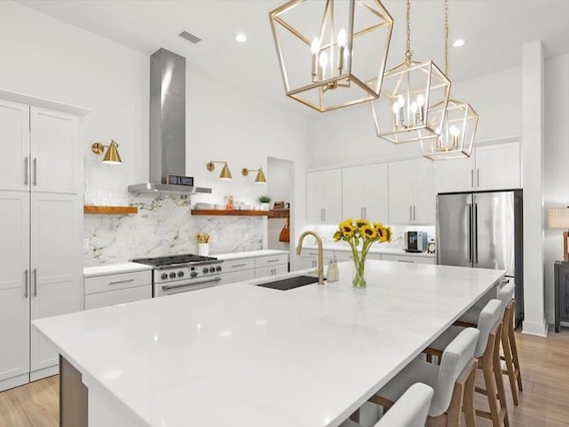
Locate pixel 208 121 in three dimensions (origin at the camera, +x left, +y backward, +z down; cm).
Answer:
(112, -518, -136)

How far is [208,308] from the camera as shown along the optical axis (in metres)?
1.93

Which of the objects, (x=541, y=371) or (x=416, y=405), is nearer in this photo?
(x=416, y=405)

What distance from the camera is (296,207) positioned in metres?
6.75

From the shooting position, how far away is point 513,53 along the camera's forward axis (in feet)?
15.0

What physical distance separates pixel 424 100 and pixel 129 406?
2.23 metres

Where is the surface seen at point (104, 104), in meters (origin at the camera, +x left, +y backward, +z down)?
(2.09, -4.03, -1.26)

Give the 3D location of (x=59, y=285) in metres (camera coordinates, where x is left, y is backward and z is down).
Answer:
(2.06, -3.17, 0.65)

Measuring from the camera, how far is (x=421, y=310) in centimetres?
195

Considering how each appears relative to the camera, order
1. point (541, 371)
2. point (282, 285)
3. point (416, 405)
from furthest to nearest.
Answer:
point (541, 371)
point (282, 285)
point (416, 405)

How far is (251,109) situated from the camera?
5899mm

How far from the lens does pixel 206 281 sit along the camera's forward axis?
167 inches

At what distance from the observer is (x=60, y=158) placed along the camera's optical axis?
10.5ft

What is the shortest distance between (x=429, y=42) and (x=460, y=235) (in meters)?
2.47

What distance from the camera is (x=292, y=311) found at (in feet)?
6.20

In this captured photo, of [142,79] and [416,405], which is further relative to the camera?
[142,79]

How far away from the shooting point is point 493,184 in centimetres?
472

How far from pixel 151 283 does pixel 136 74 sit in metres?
2.58

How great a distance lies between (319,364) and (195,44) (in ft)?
13.6

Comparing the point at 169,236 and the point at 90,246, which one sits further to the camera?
the point at 169,236

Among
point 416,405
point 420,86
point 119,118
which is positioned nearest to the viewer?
point 416,405

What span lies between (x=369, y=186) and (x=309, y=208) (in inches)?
54.1

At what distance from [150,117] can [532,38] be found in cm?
471
